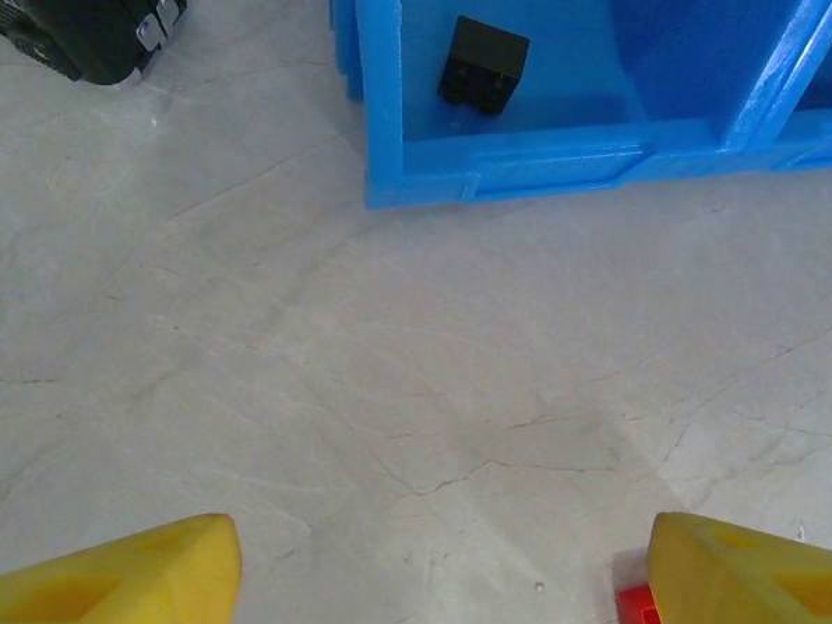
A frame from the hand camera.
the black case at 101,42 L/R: left
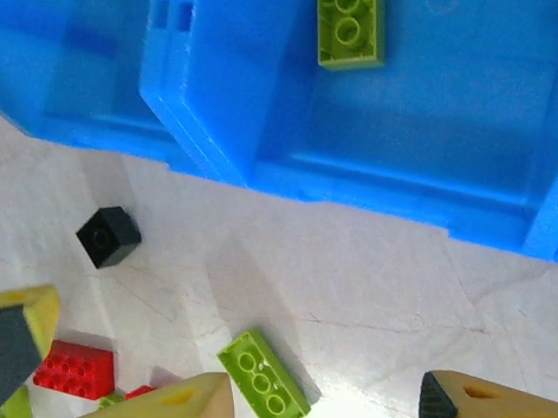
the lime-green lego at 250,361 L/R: left
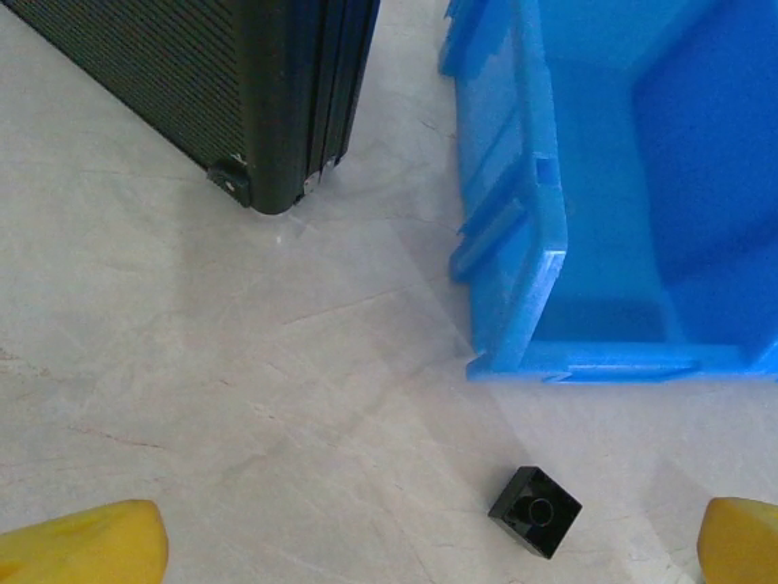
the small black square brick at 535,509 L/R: right
